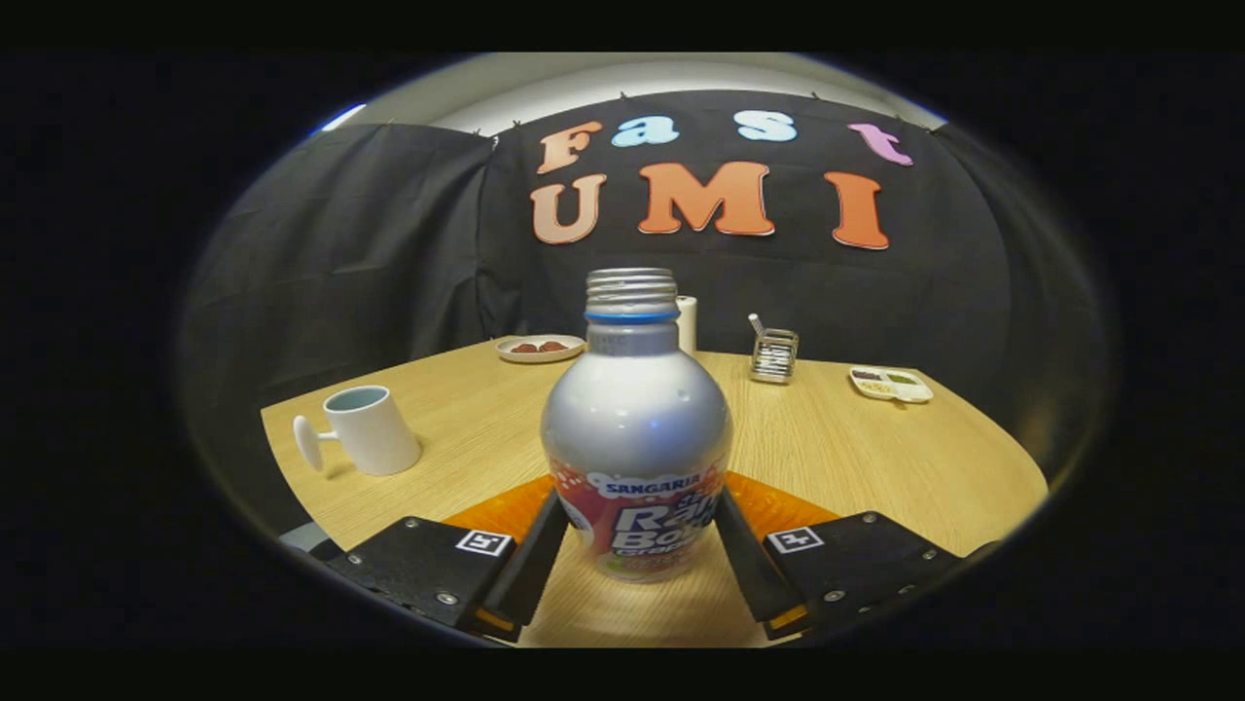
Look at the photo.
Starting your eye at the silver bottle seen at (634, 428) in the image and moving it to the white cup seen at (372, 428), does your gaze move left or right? Left
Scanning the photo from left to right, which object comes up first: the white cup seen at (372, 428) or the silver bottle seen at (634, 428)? The white cup
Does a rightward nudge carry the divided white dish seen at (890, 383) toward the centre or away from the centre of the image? Away from the centre
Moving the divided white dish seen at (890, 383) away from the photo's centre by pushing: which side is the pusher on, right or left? Left
